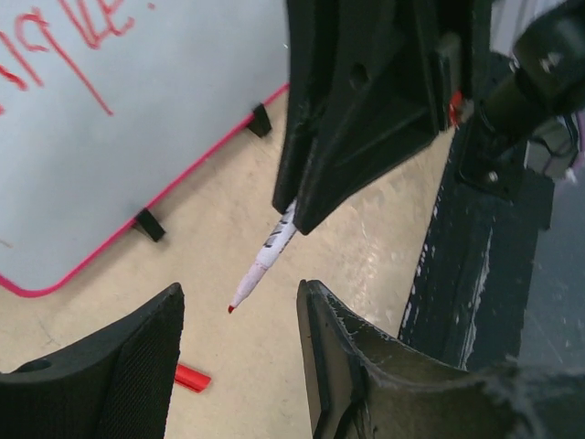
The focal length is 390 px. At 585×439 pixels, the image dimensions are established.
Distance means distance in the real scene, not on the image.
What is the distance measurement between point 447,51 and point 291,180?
83 mm

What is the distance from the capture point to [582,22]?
33.5cm

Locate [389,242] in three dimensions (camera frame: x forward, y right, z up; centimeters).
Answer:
(39.3, 9.5, -2.3)

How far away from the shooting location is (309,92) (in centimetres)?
16.9

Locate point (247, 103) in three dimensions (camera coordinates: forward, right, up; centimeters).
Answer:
(36.9, -4.3, 10.9)

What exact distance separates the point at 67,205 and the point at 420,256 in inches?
12.44

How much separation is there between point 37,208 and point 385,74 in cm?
23.6

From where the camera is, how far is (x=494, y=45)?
50.5 centimetres

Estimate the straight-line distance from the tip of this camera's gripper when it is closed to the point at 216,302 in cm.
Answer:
20.0

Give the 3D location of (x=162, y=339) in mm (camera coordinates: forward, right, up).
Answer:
(92, -32, -29)

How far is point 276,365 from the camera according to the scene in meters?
0.328

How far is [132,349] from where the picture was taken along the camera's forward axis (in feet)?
0.279

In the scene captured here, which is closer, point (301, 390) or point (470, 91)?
point (470, 91)

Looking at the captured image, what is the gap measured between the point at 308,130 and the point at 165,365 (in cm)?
11.9

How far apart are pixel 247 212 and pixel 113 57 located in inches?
6.84

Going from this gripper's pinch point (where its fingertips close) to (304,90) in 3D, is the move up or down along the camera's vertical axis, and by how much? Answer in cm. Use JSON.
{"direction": "up", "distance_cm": 8.0}

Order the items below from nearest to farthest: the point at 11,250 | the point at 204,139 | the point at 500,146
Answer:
the point at 11,250 < the point at 204,139 < the point at 500,146

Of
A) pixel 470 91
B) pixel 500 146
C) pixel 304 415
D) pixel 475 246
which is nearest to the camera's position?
pixel 470 91

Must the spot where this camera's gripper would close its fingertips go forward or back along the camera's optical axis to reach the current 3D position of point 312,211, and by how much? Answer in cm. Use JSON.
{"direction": "forward", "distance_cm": 4.0}

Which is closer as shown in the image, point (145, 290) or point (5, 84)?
point (5, 84)

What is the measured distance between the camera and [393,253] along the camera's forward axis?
0.390 m

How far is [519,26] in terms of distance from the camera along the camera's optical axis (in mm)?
512

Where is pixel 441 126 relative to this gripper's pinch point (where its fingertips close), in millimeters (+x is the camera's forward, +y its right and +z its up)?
(41, 86, 69)

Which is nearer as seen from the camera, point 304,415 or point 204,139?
point 304,415

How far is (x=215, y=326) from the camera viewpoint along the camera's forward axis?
328 millimetres

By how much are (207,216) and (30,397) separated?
32.5 cm

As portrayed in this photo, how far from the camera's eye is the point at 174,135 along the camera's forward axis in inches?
12.51
